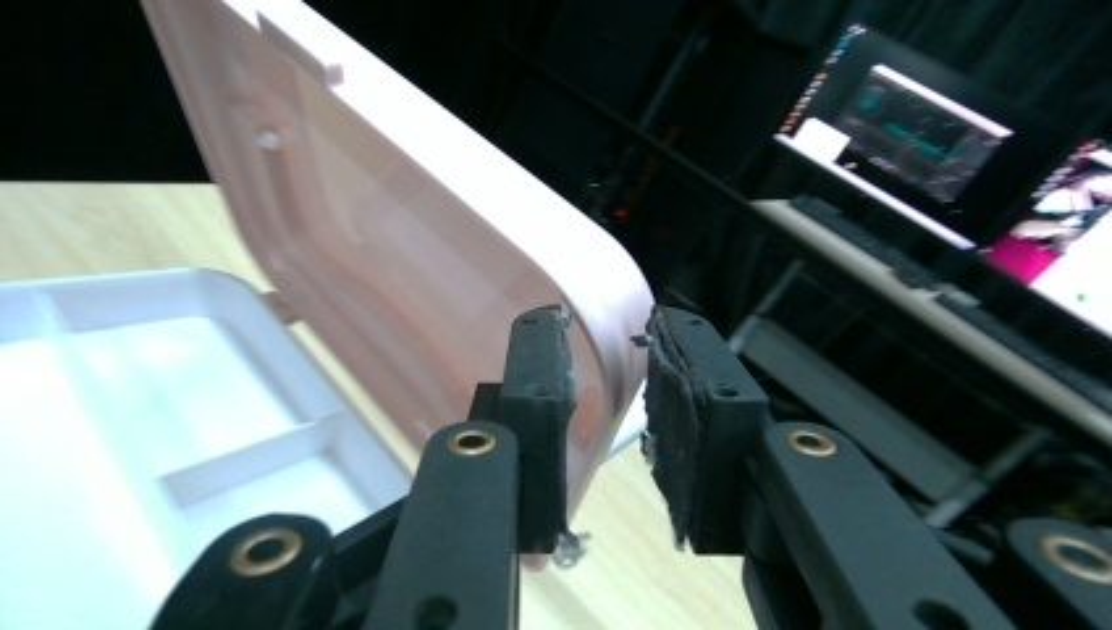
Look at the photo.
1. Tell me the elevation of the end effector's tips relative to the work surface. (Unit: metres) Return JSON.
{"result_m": 0.275}
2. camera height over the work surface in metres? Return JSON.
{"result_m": 0.332}
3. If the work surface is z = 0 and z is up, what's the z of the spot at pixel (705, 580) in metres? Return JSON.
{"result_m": 0.000}
